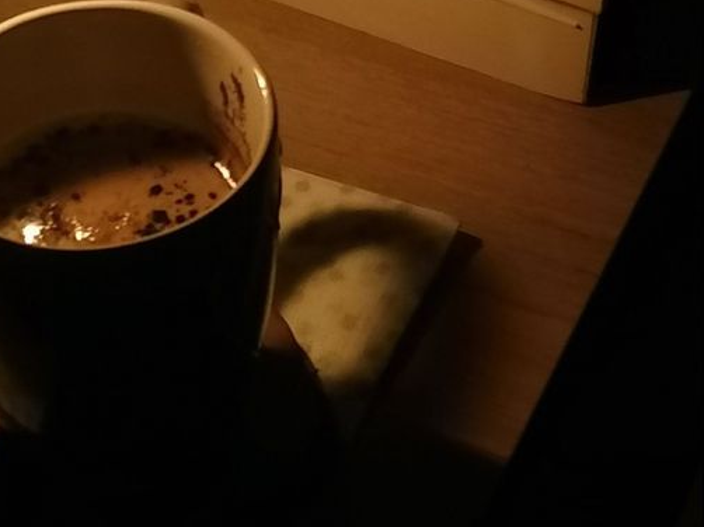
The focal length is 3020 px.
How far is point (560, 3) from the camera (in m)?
0.82
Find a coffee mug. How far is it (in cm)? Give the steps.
Position in the image: (131, 299)
Edge pixels: (77, 3), (139, 481)
Span in the image = √((139 - 77)² + (481 - 3)²) = 482 px
Actual span ≈ 10.8 cm
Depth = focal length · actual span / span in the image = 3020 · 10.8 / 482 = 67.7 cm
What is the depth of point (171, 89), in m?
0.72
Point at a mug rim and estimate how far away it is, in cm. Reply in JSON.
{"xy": [83, 7], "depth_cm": 71.3}
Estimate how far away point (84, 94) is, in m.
0.72
